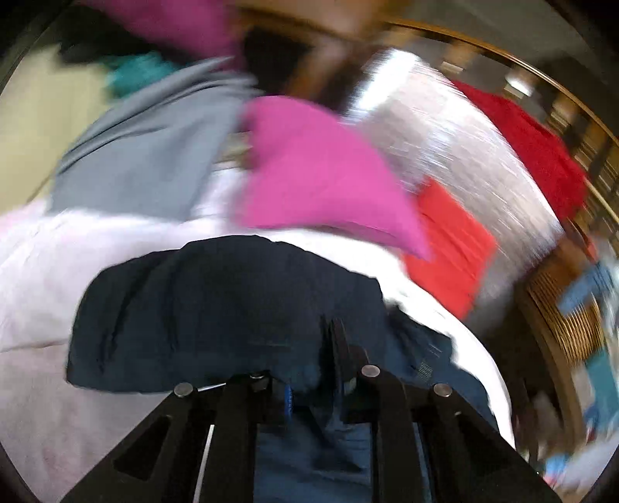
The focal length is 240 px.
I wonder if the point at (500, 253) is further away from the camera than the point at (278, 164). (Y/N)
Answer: Y.
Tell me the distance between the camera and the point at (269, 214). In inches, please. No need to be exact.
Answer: Roughly 10 inches.
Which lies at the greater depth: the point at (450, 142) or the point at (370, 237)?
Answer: The point at (450, 142).
